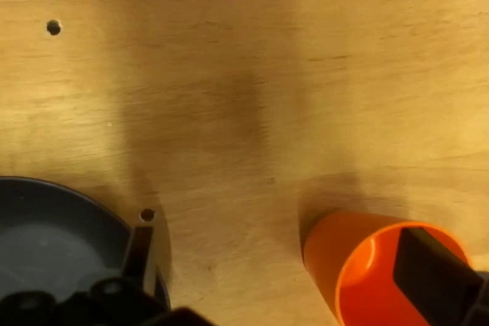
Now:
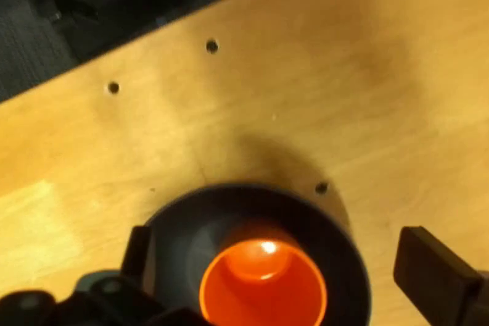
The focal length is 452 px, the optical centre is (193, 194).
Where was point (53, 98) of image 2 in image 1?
out of view
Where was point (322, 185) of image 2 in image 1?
[149, 212]
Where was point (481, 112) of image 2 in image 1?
[315, 169]
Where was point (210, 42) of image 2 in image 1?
[52, 23]
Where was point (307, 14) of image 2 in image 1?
[165, 22]
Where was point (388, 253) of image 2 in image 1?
[206, 299]
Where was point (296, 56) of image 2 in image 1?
[145, 63]
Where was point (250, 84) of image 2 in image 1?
[89, 81]
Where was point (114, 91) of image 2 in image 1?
out of view
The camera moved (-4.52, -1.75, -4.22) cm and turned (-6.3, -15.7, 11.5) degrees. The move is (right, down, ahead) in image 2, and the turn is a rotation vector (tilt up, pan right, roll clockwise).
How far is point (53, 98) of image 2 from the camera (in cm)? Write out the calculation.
In image 1: out of view, so can't triangulate
Depth ≈ 35.6 cm
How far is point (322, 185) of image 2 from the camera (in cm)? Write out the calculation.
In image 1: (149, 212)
Lens distortion: small
With the camera's turn undone = (149, 212) rotated by (6.3, 15.7, -11.5) degrees = (273, 158)
Parallax in x = 273 - 322 = -49 px
Pixels from centre = 273 - 193 = 80 px
Depth = (focal length × move right - pixels from centre × move ahead) / parallax = (452 × (-4.52) - 80 × (-4.22)) / (-49) = (-2043.04 - (-337.6)) / (-49) = -1705.44 / (-49) = 34.8 cm
